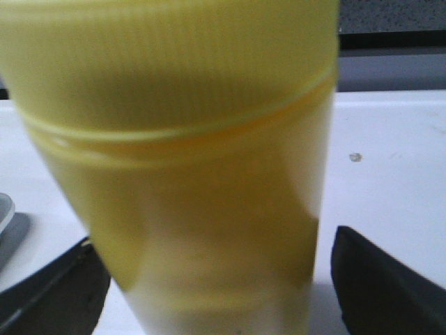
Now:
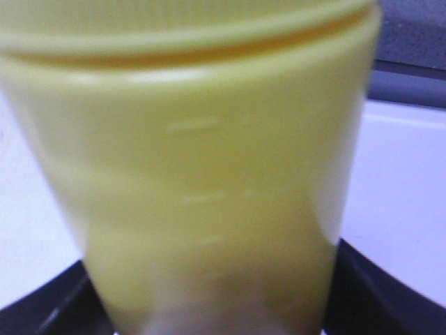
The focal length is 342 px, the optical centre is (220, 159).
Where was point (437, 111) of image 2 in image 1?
out of view
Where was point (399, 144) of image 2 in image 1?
out of view
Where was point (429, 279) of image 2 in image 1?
out of view
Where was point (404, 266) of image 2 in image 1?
out of view
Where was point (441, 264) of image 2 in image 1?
out of view
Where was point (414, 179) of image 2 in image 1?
out of view
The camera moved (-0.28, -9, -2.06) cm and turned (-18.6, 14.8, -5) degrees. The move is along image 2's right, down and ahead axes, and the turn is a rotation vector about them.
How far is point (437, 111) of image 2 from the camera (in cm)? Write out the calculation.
Same point in image 1: out of view, so can't triangulate
Depth by eye ≈ 35.0 cm
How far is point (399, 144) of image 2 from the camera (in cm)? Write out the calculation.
Same point in image 1: out of view, so can't triangulate
Depth by eye ≈ 31.9 cm
